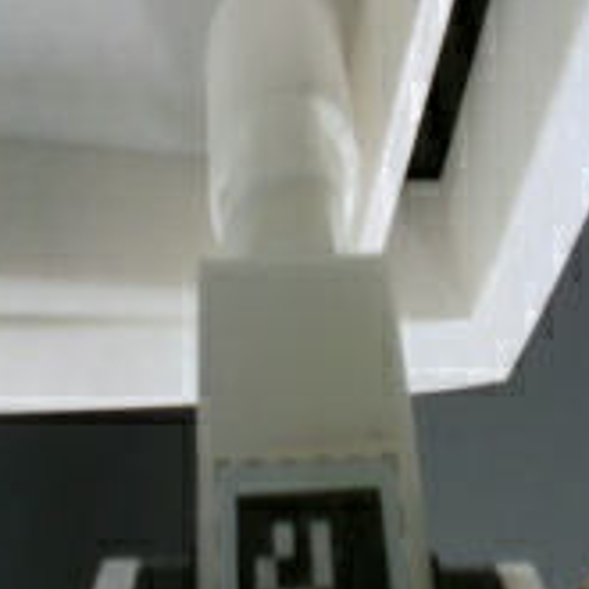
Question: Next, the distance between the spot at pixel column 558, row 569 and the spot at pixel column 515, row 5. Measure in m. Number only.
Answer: 0.255

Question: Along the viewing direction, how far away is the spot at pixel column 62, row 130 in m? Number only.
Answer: 0.140

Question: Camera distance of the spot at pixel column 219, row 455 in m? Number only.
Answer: 0.077

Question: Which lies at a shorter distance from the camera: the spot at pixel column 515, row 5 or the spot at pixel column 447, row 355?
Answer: spot at pixel column 515, row 5

